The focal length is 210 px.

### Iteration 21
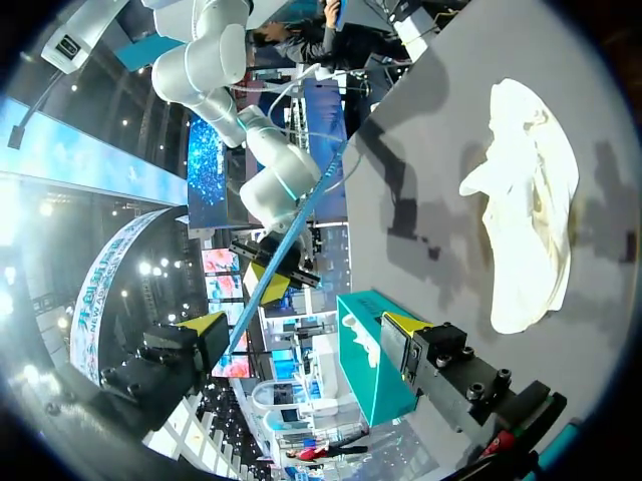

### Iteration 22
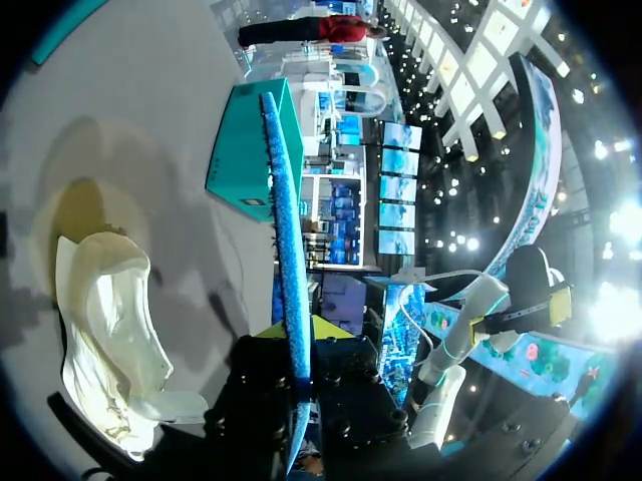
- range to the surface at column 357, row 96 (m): 5.09
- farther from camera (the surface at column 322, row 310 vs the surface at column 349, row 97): surface at column 349, row 97

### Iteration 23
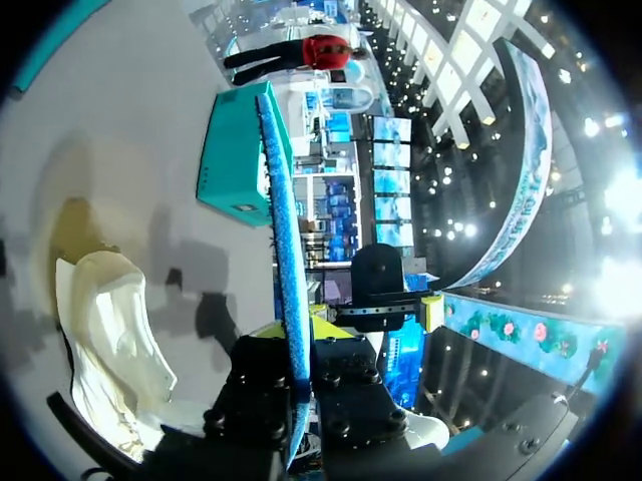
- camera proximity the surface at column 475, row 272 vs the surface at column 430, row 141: surface at column 475, row 272
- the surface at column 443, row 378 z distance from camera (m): 4.28
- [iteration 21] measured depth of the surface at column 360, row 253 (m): 0.86

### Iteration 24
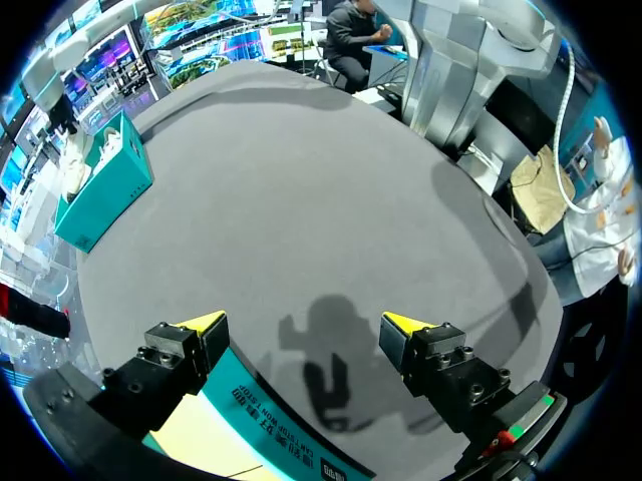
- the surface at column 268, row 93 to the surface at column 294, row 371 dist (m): 0.71
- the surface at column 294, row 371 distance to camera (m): 0.26
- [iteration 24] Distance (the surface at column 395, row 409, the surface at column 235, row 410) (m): 0.24
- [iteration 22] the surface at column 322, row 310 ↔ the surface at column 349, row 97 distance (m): 5.78
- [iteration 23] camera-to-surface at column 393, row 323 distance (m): 0.23
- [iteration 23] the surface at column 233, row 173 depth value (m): 0.38
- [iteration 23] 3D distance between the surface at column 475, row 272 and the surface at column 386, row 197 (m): 3.85
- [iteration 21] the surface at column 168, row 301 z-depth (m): 4.86
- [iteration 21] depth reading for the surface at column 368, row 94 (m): 1.96
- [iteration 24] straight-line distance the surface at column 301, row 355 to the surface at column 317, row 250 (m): 0.16
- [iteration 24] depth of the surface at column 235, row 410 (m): 0.15
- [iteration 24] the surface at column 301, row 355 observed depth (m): 0.27
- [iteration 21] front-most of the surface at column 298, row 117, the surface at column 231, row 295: surface at column 298, row 117
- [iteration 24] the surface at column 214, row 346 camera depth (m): 0.09
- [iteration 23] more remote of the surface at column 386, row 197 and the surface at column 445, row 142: surface at column 386, row 197
